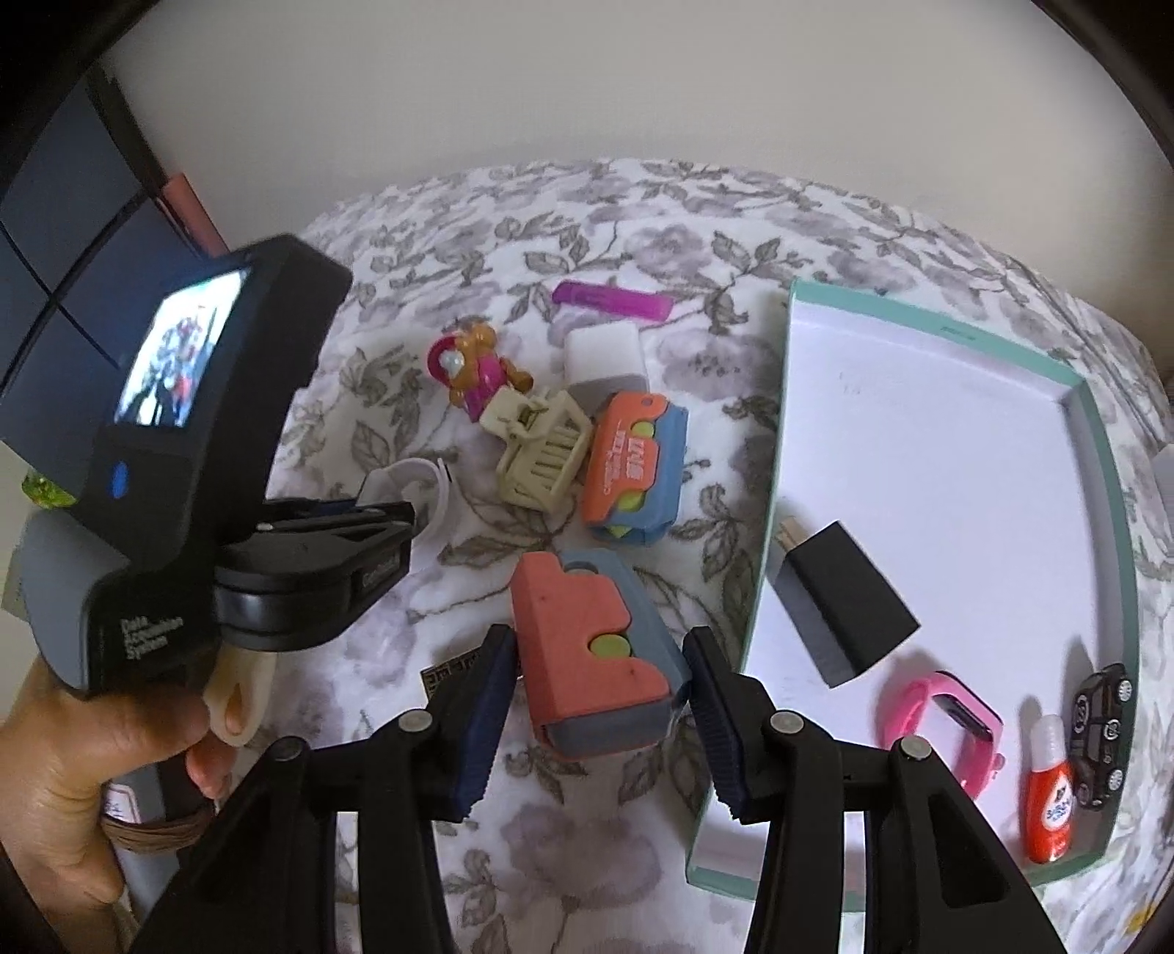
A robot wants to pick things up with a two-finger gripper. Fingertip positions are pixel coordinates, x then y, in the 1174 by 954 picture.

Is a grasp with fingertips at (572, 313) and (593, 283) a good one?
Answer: Yes

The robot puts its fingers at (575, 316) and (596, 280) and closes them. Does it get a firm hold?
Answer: Yes

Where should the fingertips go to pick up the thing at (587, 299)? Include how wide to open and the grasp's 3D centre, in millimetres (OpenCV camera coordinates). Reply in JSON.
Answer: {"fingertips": [[548, 296], [676, 311]], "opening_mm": 90, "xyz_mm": [9, -139, 268]}

